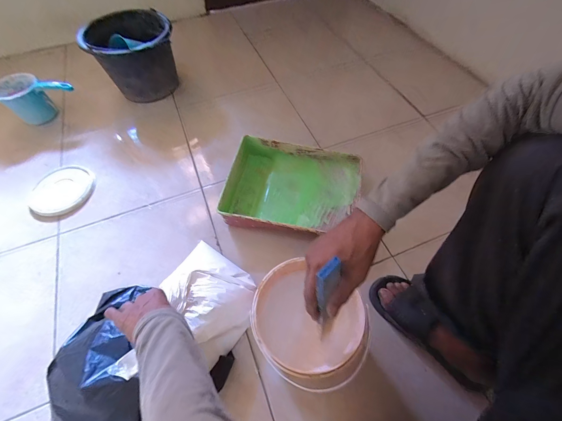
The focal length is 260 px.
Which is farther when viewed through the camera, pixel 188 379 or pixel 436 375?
pixel 436 375

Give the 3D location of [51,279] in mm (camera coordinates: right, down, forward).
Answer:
(-578, 175, 663)

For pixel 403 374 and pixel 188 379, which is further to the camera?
pixel 403 374

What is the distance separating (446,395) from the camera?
509mm

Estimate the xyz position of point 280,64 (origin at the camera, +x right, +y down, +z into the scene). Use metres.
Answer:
(-0.003, -0.759, 1.369)

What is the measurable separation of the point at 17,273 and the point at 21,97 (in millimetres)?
621

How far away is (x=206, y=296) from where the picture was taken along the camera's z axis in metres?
0.536

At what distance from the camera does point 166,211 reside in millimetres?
762

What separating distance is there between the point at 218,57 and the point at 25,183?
3.549 feet

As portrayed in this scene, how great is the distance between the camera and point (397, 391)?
0.518m

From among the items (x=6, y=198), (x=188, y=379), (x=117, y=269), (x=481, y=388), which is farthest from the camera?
(x=6, y=198)

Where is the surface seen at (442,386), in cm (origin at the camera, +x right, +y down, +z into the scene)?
(31.7, 34.6, 51.6)

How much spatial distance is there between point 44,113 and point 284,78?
1.041 meters

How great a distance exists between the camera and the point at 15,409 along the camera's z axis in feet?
1.742

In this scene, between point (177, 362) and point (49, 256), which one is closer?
point (177, 362)

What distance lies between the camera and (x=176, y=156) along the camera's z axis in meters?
0.888

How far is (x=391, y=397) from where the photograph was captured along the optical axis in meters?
0.514

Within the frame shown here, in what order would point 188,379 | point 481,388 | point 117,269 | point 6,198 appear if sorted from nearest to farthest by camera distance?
1. point 188,379
2. point 481,388
3. point 117,269
4. point 6,198

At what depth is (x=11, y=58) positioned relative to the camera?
1.341 metres

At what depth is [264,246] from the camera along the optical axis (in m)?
0.690

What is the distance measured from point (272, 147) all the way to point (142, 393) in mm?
660

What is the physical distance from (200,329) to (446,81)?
4.652ft

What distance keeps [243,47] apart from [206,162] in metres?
0.891
